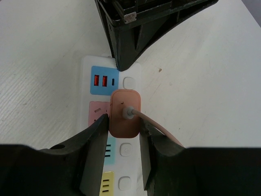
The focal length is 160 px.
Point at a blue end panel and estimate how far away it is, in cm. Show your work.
Location: (111, 72)
Opposite edges: (103, 94), (105, 67)
Apparent size = sqrt((105 - 103)^2 + (94 - 67)^2) = 27 px
Actual size ≈ 3.3 cm
Depth = focal length * actual size / apparent size = 160 * 3.3 / 27 = 19.6 cm
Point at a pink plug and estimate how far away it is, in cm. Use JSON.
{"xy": [121, 101], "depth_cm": 13.8}
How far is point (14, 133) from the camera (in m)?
0.183
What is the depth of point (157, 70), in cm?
25.4
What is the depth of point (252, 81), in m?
0.336
